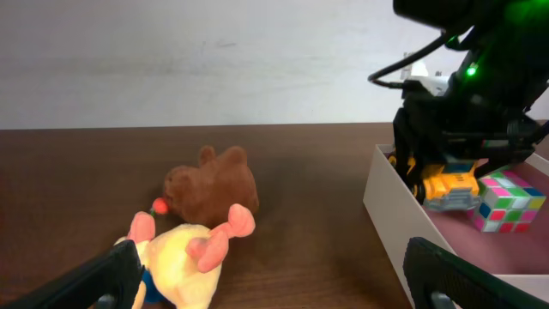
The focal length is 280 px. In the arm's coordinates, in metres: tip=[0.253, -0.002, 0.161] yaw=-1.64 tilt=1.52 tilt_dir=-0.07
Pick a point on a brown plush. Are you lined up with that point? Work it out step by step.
Brown plush: at (207, 188)
Going straight down, the gripper lands: below the picture
Error right in the picture ≈ -0.076 m
Error up in the picture ≈ 0.197 m
Picture right, in the arm's axes = (cos(yaw), sin(yaw)) = (cos(-1.64), sin(-1.64)) = (-0.069, -0.998)
Picture up, in the arm's axes = (-sin(yaw), cos(yaw)) = (0.998, -0.069)
Move = error right × picture right + error up × picture up = -0.076 × (-0.069, -0.998) + 0.197 × (0.998, -0.069) = (0.202, 0.062) m
Goal = tip + move = (0.253, -0.002) + (0.202, 0.062) = (0.455, 0.060) m
Distance to move = √(0.202² + 0.062²) = 0.211 m
Lined up (within 0.02 m)? 0.211 ≥ 0.02, so no
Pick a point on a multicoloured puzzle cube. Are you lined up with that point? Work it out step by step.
Multicoloured puzzle cube: at (503, 215)
Going straight down, the gripper lands: below the picture
Error right in the picture ≈ 0.277 m
Error up in the picture ≈ 0.188 m
Picture right, in the arm's axes = (cos(yaw), sin(yaw)) = (cos(-1.64), sin(-1.64)) = (-0.069, -0.998)
Picture up, in the arm's axes = (-sin(yaw), cos(yaw)) = (0.998, -0.069)
Move = error right × picture right + error up × picture up = 0.277 × (-0.069, -0.998) + 0.188 × (0.998, -0.069) = (0.169, -0.289) m
Goal = tip + move = (0.253, -0.002) + (0.169, -0.289) = (0.422, -0.291) m
Distance to move = √(0.169² + (-0.289)²) = 0.335 m
Lined up (within 0.02 m)? 0.335 ≥ 0.02, so no
